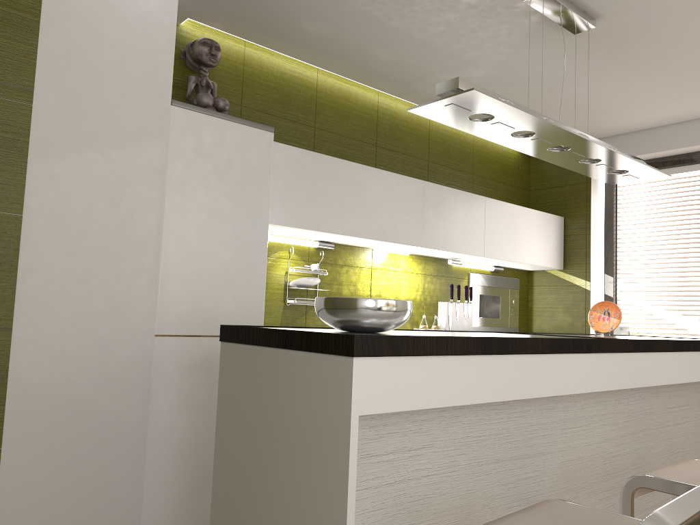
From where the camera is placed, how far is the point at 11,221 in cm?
220

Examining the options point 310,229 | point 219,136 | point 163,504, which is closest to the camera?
point 163,504

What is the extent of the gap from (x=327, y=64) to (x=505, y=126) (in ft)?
4.89

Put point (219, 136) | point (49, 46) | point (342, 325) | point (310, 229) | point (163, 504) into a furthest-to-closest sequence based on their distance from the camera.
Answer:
point (310, 229)
point (219, 136)
point (163, 504)
point (49, 46)
point (342, 325)

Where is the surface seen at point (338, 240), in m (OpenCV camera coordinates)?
(-0.07, -0.13, 3.68)

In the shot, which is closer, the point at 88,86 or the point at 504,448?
the point at 504,448

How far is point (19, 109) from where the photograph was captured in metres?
2.23

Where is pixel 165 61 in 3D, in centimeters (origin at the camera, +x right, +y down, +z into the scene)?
(-80, -87, 262)

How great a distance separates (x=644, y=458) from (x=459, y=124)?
1860 mm

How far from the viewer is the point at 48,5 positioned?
231 centimetres

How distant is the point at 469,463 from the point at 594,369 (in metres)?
0.60

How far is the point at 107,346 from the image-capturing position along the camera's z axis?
2.41 metres

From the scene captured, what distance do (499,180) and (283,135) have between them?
7.04 ft

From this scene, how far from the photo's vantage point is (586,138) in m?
2.63

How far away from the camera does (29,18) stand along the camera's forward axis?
2266mm

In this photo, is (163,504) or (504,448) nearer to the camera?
(504,448)

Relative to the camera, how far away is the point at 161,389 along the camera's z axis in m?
2.55

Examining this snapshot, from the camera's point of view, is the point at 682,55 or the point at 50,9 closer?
the point at 50,9

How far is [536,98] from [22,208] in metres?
3.15

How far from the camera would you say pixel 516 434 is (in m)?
2.25

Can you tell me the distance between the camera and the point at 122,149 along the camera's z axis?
8.13ft

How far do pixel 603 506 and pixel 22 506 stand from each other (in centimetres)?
235

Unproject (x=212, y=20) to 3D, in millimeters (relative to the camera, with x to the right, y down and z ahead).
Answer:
(-706, -1247, 3121)
